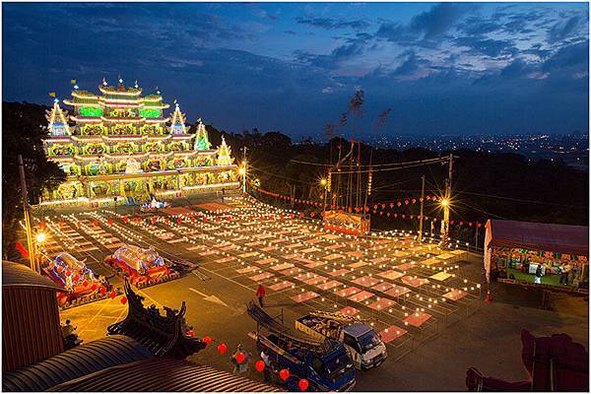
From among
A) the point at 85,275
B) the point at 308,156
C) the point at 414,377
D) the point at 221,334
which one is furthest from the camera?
the point at 308,156

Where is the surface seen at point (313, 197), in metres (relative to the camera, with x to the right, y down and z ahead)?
(1.87, 0.05, 37.69)

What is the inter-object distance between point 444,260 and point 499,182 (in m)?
25.6

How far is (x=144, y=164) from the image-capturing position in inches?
1519

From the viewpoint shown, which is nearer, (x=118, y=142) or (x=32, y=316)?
(x=32, y=316)

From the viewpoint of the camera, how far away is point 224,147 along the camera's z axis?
45.2m

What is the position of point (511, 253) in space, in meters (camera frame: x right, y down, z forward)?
(9.32, 2.44, 15.85)

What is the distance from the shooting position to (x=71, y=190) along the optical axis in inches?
1340

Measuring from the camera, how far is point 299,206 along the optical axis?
36625 mm

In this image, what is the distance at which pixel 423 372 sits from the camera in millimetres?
10000

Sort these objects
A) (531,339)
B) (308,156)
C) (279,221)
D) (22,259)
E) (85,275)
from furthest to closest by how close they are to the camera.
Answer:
(308,156)
(279,221)
(22,259)
(85,275)
(531,339)

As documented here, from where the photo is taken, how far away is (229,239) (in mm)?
23531

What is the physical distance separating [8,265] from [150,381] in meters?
5.39

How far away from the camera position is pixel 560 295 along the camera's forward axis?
1523 cm

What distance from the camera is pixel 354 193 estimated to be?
3844 cm

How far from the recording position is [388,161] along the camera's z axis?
50531mm

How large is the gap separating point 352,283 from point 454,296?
4.23m

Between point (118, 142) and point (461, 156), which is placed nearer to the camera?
point (118, 142)

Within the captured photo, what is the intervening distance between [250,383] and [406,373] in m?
5.35

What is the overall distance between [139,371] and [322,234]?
61.8ft

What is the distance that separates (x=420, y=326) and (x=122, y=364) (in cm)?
949

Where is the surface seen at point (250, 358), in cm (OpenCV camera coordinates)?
(-130, 469, 1070)

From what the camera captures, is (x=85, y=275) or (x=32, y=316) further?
(x=85, y=275)
